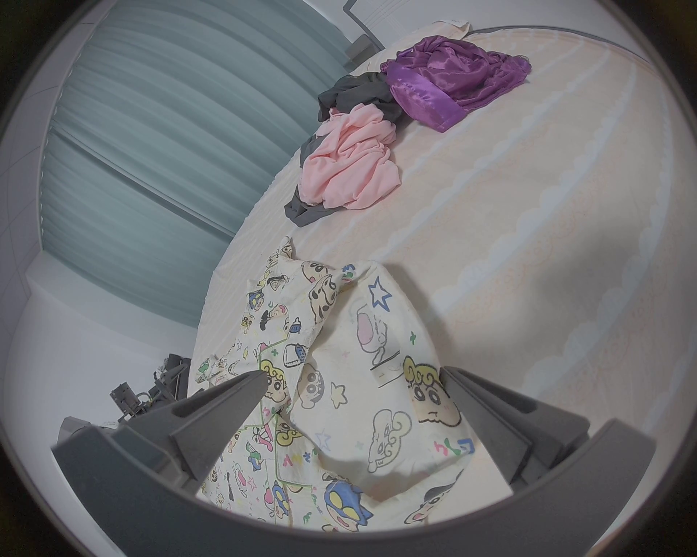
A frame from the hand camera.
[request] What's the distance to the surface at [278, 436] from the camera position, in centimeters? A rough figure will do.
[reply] roughly 15 cm
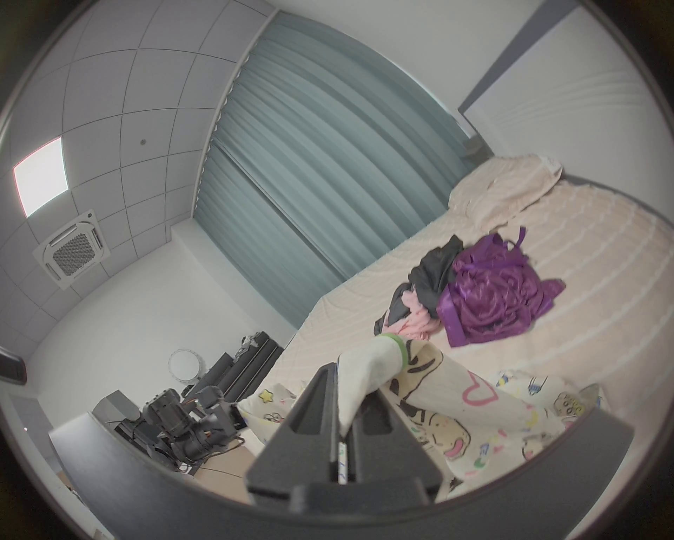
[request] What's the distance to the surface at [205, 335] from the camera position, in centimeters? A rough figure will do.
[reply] roughly 238 cm
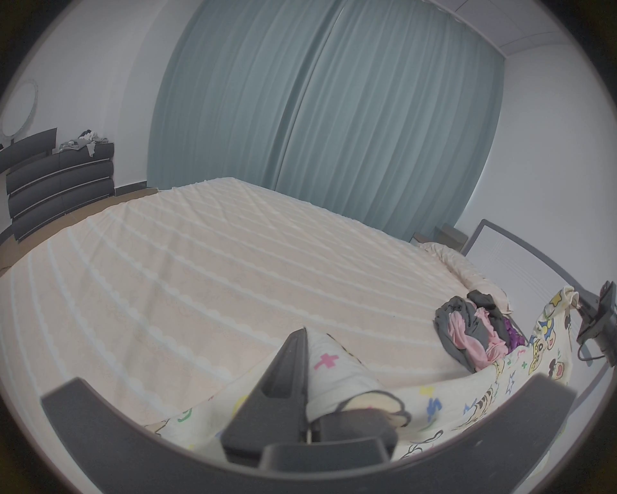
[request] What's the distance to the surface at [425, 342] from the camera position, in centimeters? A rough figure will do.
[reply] roughly 32 cm
